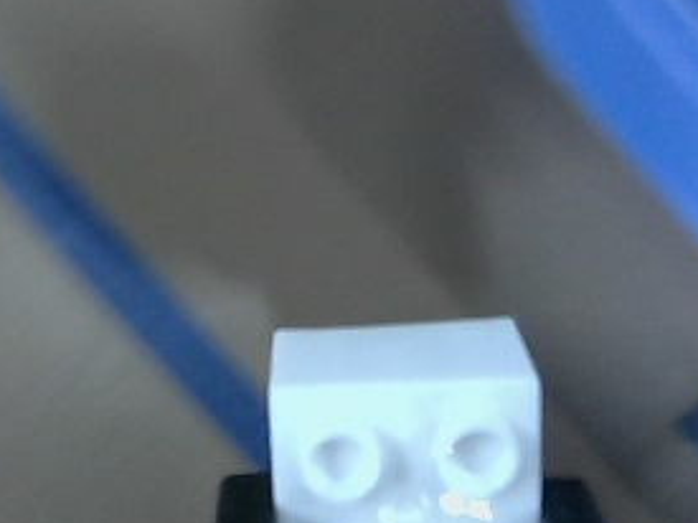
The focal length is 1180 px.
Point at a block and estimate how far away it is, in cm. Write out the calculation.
Location: (404, 422)
Edges: (275, 482), (539, 467)
Span in pixels = sqrt((539 - 275)**2 + (482 - 467)**2) = 264 px
Actual span ~ 3.2 cm
Depth = focal length * actual span / span in pixels = 1180 * 3.2 / 264 = 14.3 cm
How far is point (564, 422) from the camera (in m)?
0.21
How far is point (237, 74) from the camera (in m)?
0.20
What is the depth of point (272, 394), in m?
0.14
